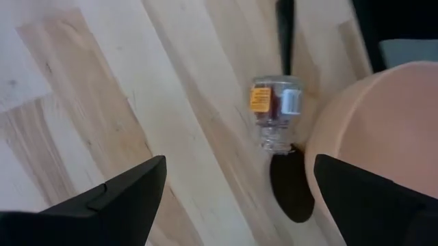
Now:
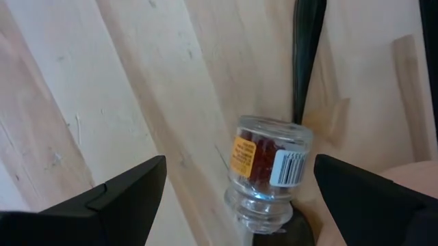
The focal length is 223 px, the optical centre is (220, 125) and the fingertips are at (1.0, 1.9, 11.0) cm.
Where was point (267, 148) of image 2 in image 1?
[277, 90]
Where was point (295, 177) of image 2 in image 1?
[297, 107]
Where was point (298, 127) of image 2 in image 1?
[290, 77]
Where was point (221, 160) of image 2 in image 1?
[240, 114]
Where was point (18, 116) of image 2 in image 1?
[89, 94]
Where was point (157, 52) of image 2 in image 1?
[188, 40]
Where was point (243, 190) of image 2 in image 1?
[264, 122]
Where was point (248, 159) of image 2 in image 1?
[266, 99]
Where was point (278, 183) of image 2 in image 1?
[287, 111]
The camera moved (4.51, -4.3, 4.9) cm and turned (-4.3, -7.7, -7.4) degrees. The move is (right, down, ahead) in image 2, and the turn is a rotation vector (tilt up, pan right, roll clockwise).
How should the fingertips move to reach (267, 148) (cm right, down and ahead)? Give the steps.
Match in image 1: (277, 90)
Lens distortion: small
Without the rotation = (277, 90) rotated by (4.3, 7.7, 7.4) degrees = (317, 81)
Parallax in y = 81 − 148 = -67 px
Pixels from centre = 81 − 125 = -44 px
Depth = (focal length × move down − pixels from centre × move ahead) / parallax = (223 × (-4.3) − (-44) × 4.9) / (-67) = (-958.9 − (-215.6)) / (-67) = -743.3 / (-67) = 11.1 cm
Right of the camera = (x − centre x) × depth / focal length = (267 − 220) × 11.1 / 223 = 2.3 cm
Down from the camera = (y − centre y) × depth / focal length = (148 − 125) × 11.1 / 223 = 1.1 cm
From the fingertips = (right, down, depth) − fingertips = (2.3, 1.1, 11.1) − (1.0, 1.9, 11.0) = (1.3, -0.8, 0.1) cm
Between the fingers? yes
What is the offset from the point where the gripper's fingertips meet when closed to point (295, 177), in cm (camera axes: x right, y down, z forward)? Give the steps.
Match in image 1: (297, 107)
Lens distortion: small
Without the rotation = (297, 107) rotated by (4.3, 7.7, 7.4) degrees = (336, 101)
Parallax in y = 101 − 177 = -76 px
Pixels from centre = 101 − 125 = -24 px
Depth = (focal length × move down − pixels from centre × move ahead) / parallax = (223 × (-4.3) − (-24) × 4.9) / (-76) = (-958.9 − (-117.6)) / (-76) = -841.3 / (-76) = 11.1 cm
Right of the camera = (x − centre x) × depth / focal length = (295 − 220) × 11.1 / 223 = 3.7 cm
Down from the camera = (y − centre y) × depth / focal length = (177 − 125) × 11.1 / 223 = 2.6 cm
From the fingertips = (right, down, depth) − fingertips = (3.7, 2.6, 11.1) − (1.0, 1.9, 11.0) = (2.7, 0.7, 0.1) cm
Between the fingers? maybe
